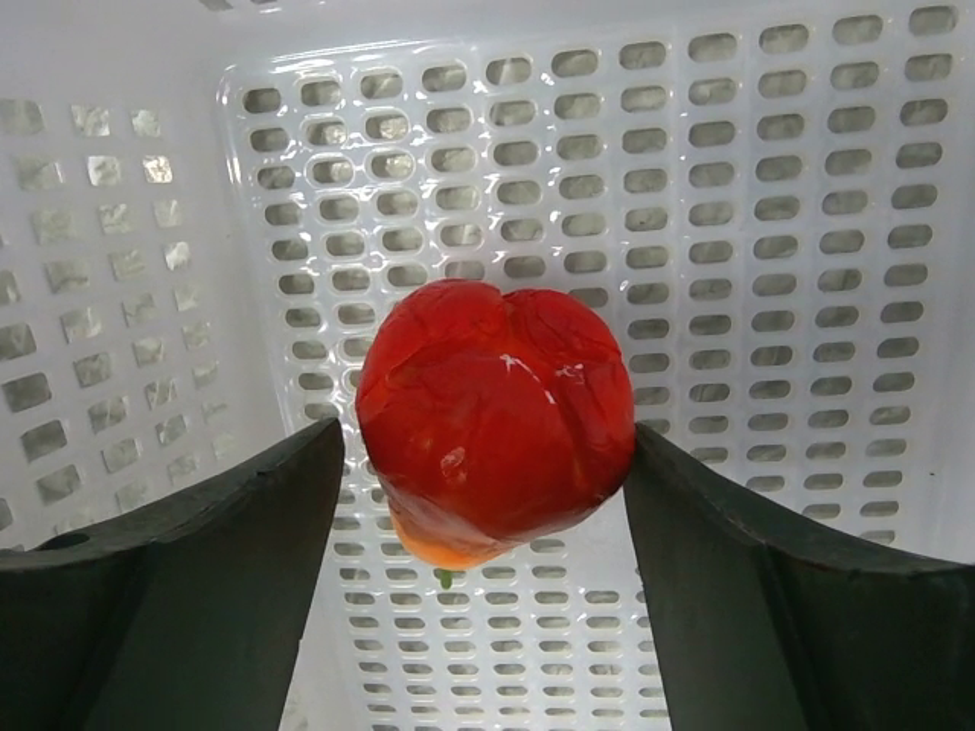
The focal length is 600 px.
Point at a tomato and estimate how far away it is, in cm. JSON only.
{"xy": [495, 399], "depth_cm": 11.7}
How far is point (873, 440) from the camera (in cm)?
16.2
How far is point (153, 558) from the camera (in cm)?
7.1
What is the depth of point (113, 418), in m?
0.134
